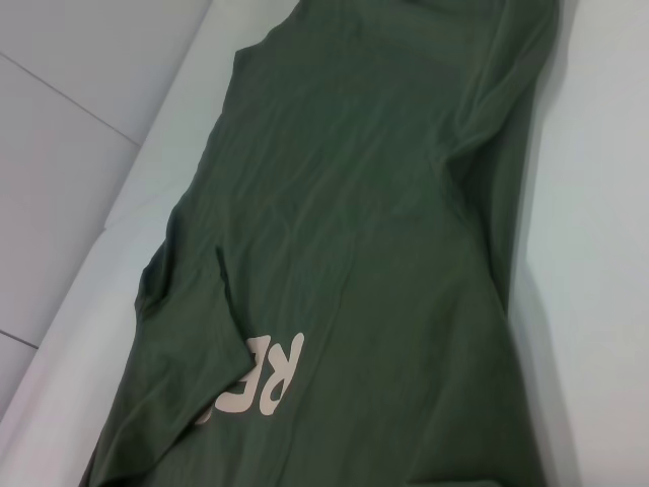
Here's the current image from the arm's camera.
Please compare pixel (587, 122) and pixel (149, 131) and say which is nearer to the camera. Answer in a sentence. Pixel (587, 122) is in front.
Report the depth value at pixel (481, 365). Tell me briefly. Estimated at 10.2 inches.
How far is pixel (159, 401) from me, looking through this camera? Tell me briefly. Approximately 17.5 inches.
